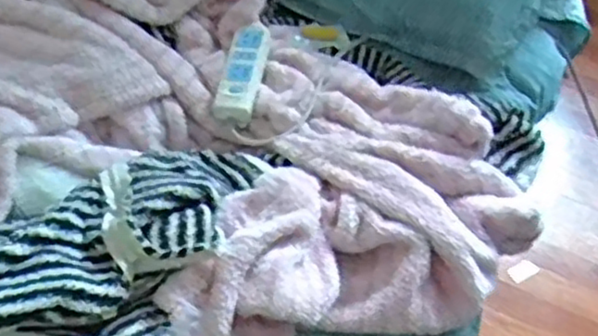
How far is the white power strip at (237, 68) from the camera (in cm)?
104.2
